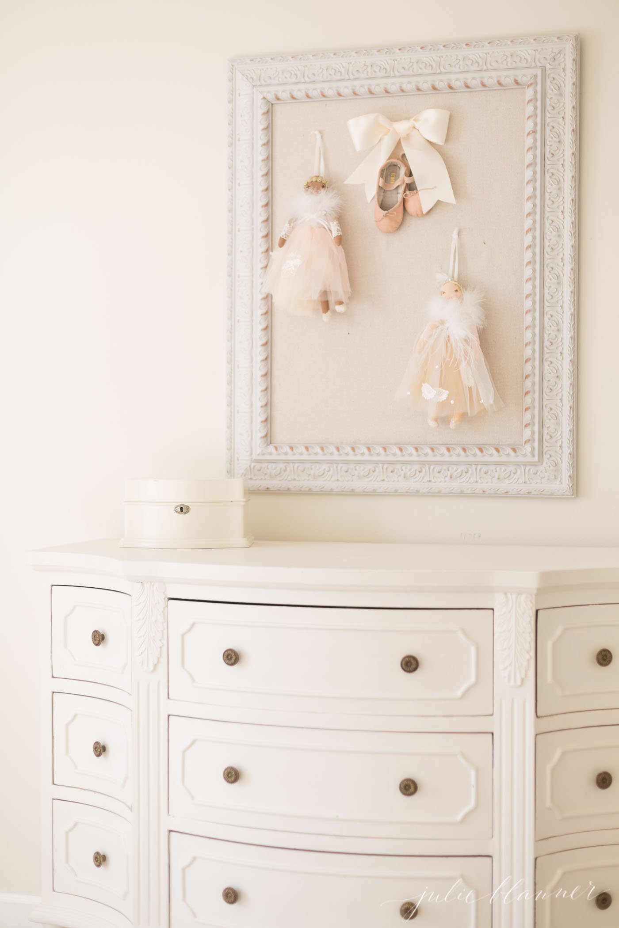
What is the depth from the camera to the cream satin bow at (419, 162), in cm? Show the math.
Edge pixels: (345, 182), (450, 182)
Actual size across the view ≈ 29.3 cm
Apparent size = 450 − 345 = 105 px
Focal length ≈ 710 px
Depth = focal length × actual size / apparent size = 710 × 29.3 / 105 = 198.1 cm
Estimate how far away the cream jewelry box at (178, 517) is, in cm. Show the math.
Edge pixels: (124, 515), (244, 514)
Actual size across the view ≈ 30.2 cm
Apparent size = √((244 − 124)² + (515 − 514)²) = 120 px
Depth = focal length × actual size / apparent size = 710 × 30.2 / 120 = 178.7 cm
